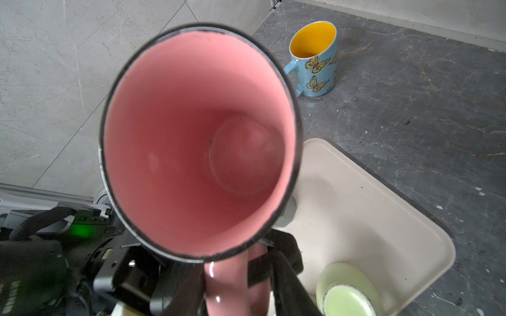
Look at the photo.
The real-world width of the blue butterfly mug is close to 8.7 cm.
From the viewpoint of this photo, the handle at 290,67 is 35.6 cm away.
